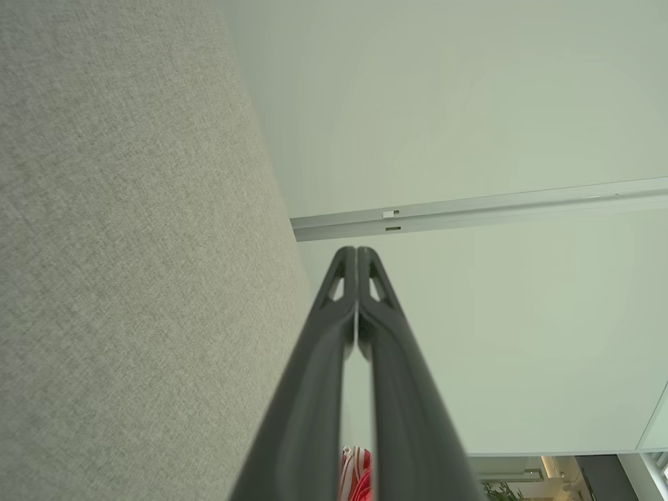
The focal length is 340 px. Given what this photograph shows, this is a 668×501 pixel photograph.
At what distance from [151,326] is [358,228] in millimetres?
610

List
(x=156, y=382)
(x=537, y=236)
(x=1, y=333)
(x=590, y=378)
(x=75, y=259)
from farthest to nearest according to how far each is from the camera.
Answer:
(x=590, y=378) > (x=537, y=236) > (x=156, y=382) > (x=75, y=259) > (x=1, y=333)

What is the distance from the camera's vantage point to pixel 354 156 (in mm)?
680

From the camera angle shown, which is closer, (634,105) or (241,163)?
(241,163)

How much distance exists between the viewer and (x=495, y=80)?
1.860ft

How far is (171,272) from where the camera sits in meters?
0.211

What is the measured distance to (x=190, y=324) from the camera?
224 millimetres

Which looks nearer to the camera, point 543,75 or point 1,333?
point 1,333

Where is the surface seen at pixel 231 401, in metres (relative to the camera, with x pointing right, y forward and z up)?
(-0.078, 0.263, -0.116)

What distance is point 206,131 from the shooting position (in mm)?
262

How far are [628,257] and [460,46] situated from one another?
58.3 centimetres

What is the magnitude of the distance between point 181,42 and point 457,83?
49.4cm

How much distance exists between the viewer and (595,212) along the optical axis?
662 millimetres

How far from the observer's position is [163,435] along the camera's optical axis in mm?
195

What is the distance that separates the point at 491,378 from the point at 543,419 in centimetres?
25.8

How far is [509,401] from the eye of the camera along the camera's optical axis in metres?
1.012

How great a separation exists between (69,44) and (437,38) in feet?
1.831

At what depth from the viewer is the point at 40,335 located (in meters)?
0.137

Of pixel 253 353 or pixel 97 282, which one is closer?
pixel 97 282

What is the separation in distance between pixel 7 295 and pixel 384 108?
0.610m

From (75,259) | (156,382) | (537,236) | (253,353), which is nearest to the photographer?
(75,259)

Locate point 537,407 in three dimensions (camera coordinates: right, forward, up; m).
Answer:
(0.616, 1.008, -0.476)

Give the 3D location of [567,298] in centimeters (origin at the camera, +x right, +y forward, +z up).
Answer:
(55.7, 78.9, -11.6)
